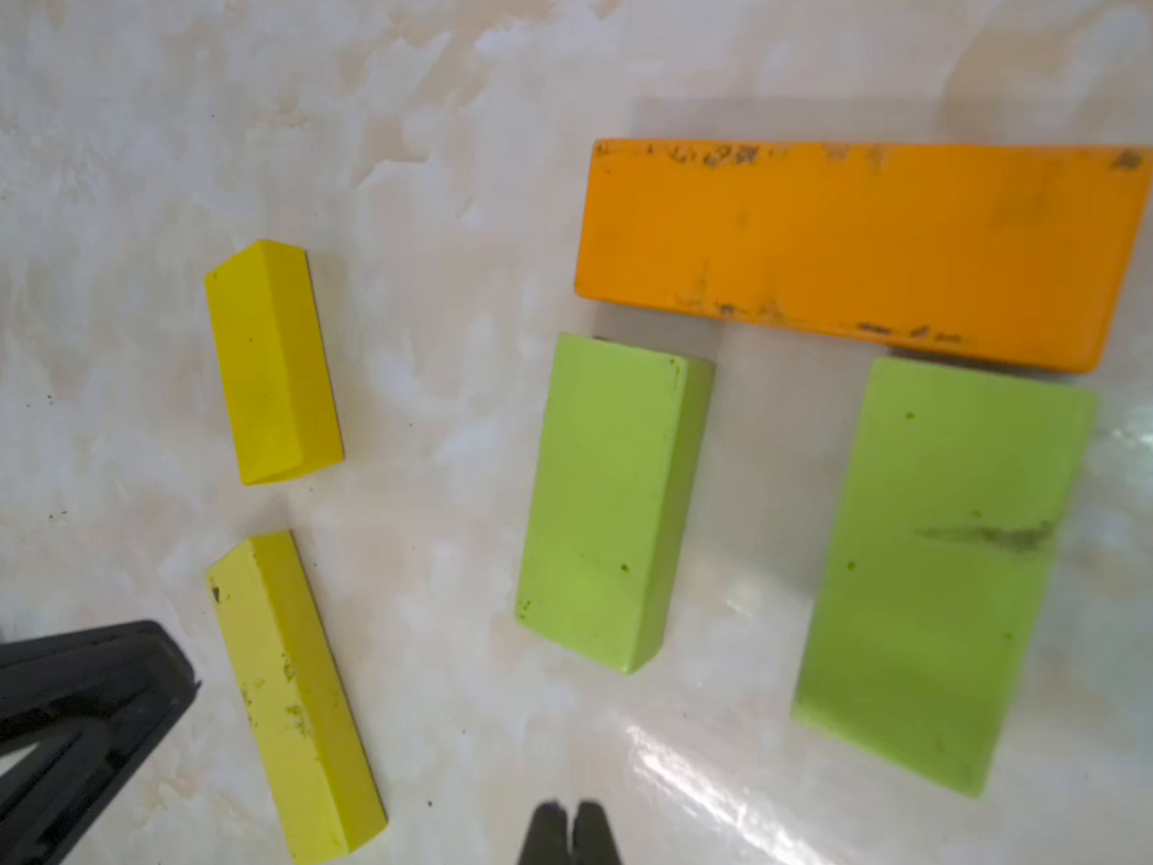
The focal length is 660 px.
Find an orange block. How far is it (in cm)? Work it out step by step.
Location: (964, 250)
Edges: (587, 191), (1127, 262)
Apparent size = sqrt((1127 - 587)^2 + (262 - 191)^2) = 545 px
Real size ≈ 8.6 cm
Distance = focal length * real size / apparent size = 660 * 8.6 / 545 = 10.4 cm
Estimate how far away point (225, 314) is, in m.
0.192
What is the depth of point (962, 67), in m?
0.108
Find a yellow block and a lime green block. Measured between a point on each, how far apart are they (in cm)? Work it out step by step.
Yellow block: pixel (316, 766), depth ≈ 18.5 cm
Lime green block: pixel (970, 442), depth ≈ 9.9 cm
Offset in the image plane ≈ 15.5 cm
Depth offset = 18.5 - 9.9 = 8.6 cm
Distance = sqrt(offset in the image plane^2 + depth offset^2) = sqrt(15.5^2 + 8.6^2) = 17.7 cm
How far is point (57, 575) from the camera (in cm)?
29.4
